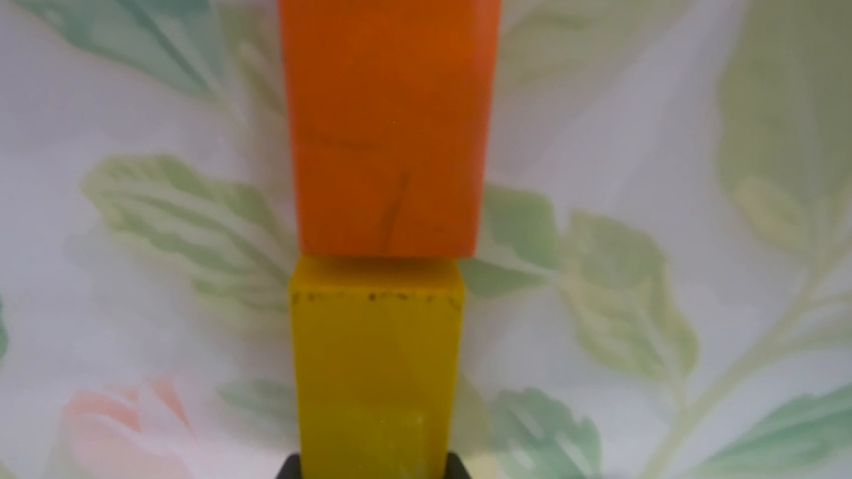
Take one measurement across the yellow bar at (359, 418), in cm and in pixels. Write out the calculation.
Physical size ≈ 2.9 cm
Edge pixels: (299, 418), (450, 418)
Size in pixels = 450 − 299 = 151 px
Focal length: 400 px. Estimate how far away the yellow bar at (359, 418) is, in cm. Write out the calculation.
Depth = focal length × physical size ÷ size in pixels = 400 × 2.9 ÷ 151 = 7.7 cm
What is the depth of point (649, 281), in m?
0.081
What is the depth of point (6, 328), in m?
0.092
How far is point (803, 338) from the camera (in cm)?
8.5
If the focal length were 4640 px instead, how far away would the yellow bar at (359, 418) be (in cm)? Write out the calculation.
Depth = focal length × physical size ÷ size in pixels = 4640 × 2.9 ÷ 151 = 89.1 cm
